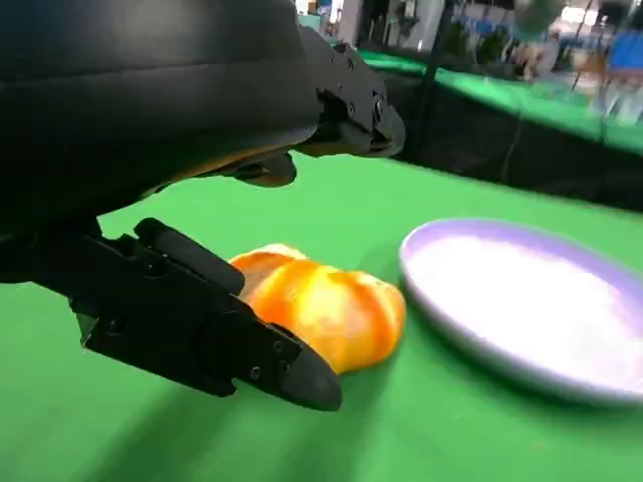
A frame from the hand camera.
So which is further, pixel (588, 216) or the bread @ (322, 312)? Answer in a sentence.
That's pixel (588, 216).
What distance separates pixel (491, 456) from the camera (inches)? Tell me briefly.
6.9 inches from the camera.
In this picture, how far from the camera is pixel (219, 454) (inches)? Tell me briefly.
Close to 6.3 inches.
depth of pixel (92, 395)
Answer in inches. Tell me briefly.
Around 6.9 inches.
